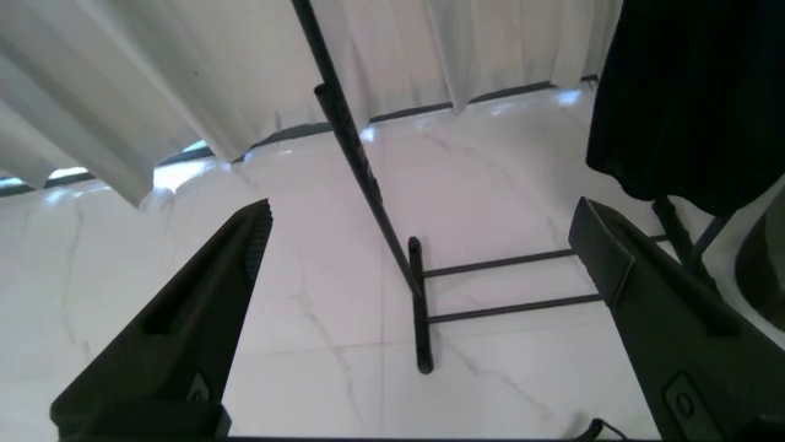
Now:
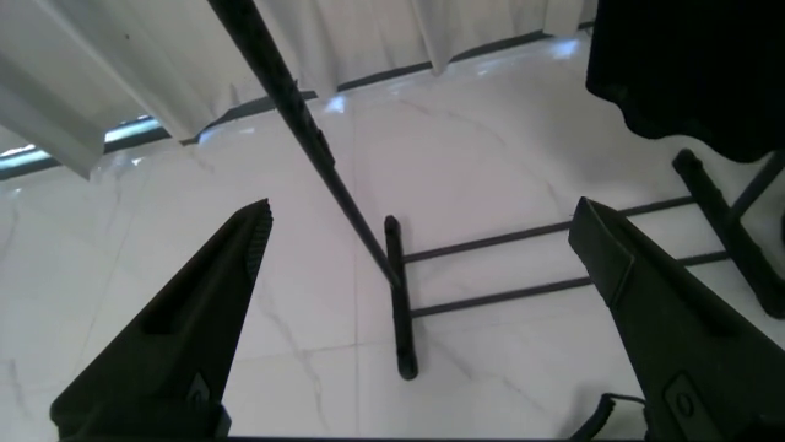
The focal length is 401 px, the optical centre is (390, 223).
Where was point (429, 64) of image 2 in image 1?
[450, 104]
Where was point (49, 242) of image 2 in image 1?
[112, 242]
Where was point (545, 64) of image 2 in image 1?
[550, 110]
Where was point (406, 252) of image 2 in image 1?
[426, 268]
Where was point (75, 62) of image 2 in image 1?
[148, 89]
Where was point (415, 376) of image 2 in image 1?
[430, 371]
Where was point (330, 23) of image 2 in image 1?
[367, 67]
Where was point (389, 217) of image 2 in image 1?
[412, 238]
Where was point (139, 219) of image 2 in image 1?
[191, 226]
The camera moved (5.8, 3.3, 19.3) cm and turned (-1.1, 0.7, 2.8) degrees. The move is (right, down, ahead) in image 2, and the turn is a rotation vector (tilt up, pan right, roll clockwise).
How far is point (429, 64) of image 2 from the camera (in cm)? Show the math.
Match in image 1: (450, 104)
Lens distortion: small
Without the rotation = (450, 104) rotated by (1.1, -0.7, -2.8) degrees = (439, 93)
Disparity in y = 93 - 64 = 29 px
Pixels from centre = 93 - 223 = -130 px
Depth = (focal length × move down - pixels from centre × move ahead) / disparity = (401 × 3.3 - (-130) × 19.3) / 29 = (1323.3 - (-2509)) / 29 = 3832.3 / 29 = 132.1 cm
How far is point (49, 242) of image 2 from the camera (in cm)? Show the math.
Match in image 1: (112, 242)
Lens distortion: small
Without the rotation = (112, 242) rotated by (1.1, -0.7, -2.8) degrees = (106, 248)
Disparity in x = 106 - 49 = 57 px
Pixels from centre = 106 - 390 = -284 px
Depth = (focal length × move right - pixels from centre × move ahead) / disparity = (401 × 5.8 - (-284) × 19.3) / 57 = (2325.8 - (-5481.2)) / 57 = 7807 / 57 = 137.0 cm
